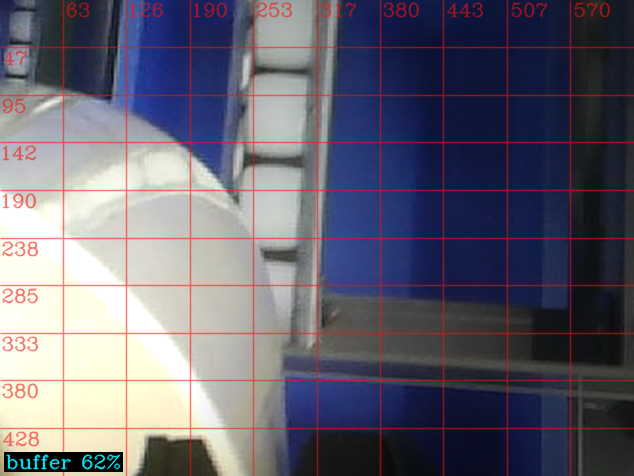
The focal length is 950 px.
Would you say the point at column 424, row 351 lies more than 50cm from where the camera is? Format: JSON {"result": false}
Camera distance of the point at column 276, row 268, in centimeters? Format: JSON {"result_cm": 35.6}
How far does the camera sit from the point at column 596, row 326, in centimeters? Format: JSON {"result_cm": 36.9}
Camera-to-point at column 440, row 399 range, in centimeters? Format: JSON {"result_cm": 84.7}
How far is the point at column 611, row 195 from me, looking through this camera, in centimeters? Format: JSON {"result_cm": 37.0}
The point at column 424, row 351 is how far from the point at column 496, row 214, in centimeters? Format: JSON {"result_cm": 48.6}
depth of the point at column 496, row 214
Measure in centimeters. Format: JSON {"result_cm": 83.5}
